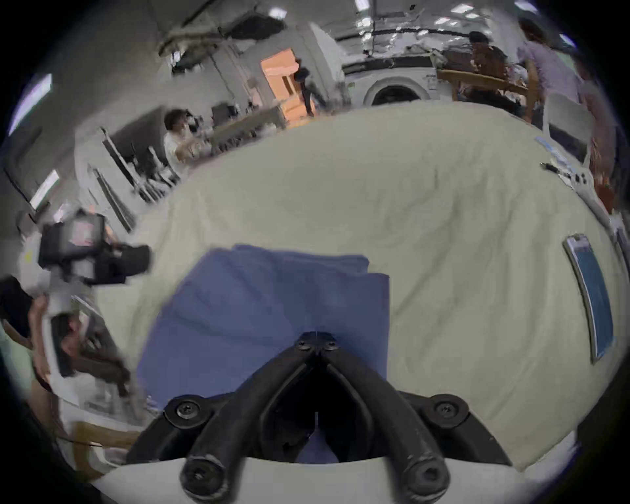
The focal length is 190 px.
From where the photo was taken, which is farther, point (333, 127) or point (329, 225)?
point (333, 127)

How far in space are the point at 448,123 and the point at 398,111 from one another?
0.25 metres

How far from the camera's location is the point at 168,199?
741 mm

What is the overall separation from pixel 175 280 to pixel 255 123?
119.2cm

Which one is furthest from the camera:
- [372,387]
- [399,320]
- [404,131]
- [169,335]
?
[404,131]

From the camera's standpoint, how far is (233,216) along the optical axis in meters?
0.31

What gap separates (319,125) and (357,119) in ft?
0.54

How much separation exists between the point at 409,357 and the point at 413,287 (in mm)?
55

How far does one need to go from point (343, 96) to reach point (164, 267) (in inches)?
248.56

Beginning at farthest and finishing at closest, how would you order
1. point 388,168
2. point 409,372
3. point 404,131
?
point 404,131
point 388,168
point 409,372

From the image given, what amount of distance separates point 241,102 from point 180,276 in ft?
20.67

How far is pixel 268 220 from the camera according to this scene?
260 millimetres

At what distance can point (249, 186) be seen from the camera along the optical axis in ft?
1.26

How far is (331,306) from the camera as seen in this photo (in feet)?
0.43

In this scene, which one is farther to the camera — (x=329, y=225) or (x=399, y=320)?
(x=329, y=225)

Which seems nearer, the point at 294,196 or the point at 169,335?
the point at 169,335

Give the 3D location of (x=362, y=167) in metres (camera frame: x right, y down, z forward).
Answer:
(0.078, -0.138, 0.279)

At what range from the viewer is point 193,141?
119.3 cm

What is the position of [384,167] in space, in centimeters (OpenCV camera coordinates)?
(10.9, -13.2, 26.0)

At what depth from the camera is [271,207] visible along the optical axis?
0.921 ft

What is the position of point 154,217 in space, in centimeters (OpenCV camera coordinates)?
(-72.3, -15.5, 62.5)

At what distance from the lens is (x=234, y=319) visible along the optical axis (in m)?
0.15

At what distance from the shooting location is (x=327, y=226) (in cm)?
21.2
